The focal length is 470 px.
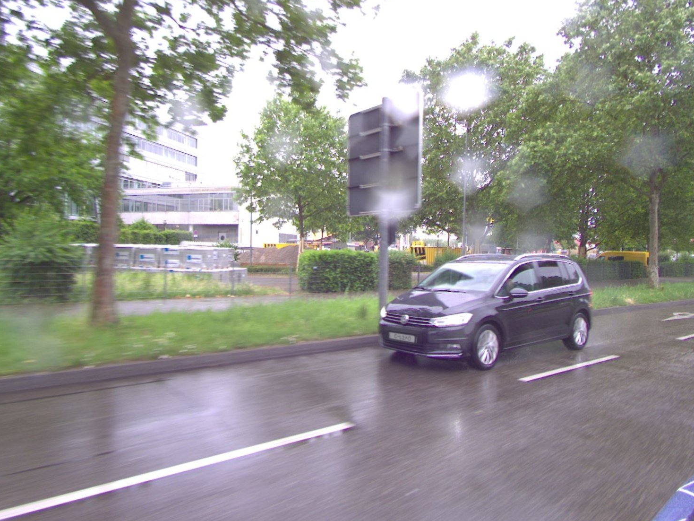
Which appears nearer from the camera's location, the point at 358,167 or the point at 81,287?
the point at 358,167

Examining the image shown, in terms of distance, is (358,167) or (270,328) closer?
(270,328)

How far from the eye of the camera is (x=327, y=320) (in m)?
9.83

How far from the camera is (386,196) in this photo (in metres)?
11.3

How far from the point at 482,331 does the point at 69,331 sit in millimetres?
6341

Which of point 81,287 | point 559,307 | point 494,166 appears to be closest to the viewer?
point 559,307

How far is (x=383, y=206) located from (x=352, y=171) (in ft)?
6.03

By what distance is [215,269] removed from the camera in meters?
21.3

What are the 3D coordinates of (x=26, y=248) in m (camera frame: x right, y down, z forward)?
(-9.43, -0.33, 13.21)

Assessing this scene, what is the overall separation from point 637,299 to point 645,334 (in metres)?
7.60

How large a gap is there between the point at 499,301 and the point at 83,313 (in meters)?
6.76

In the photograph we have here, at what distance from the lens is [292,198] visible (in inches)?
1373

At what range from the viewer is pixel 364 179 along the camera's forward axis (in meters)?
12.3

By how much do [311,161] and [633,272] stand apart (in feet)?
91.2

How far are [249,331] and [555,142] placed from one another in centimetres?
1885

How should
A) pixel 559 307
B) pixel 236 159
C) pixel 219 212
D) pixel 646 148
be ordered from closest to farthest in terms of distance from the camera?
pixel 559 307 < pixel 646 148 < pixel 236 159 < pixel 219 212

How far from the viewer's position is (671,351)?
27.4 ft

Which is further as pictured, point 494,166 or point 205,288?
point 494,166

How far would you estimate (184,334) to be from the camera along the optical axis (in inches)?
287

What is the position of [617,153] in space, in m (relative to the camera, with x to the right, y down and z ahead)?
(12.56, -4.79, 22.68)

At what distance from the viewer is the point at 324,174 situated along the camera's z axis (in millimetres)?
32054

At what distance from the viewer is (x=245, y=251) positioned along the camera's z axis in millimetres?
44925

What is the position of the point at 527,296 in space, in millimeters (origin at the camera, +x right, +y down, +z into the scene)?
(2754, 527, 7373)
